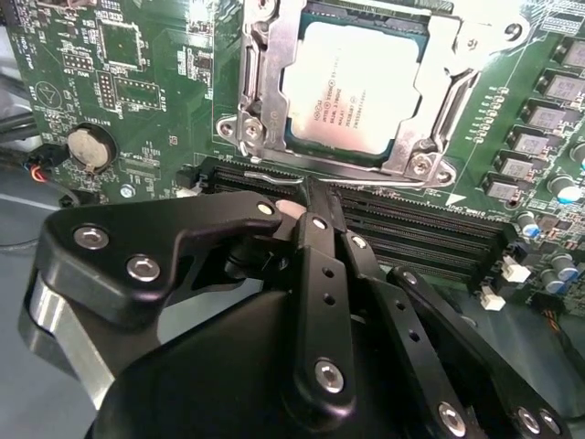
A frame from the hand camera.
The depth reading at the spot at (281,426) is 0.058 m.
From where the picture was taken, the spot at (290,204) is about 0.133 m away.
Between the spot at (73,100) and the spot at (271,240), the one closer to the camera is the spot at (271,240).
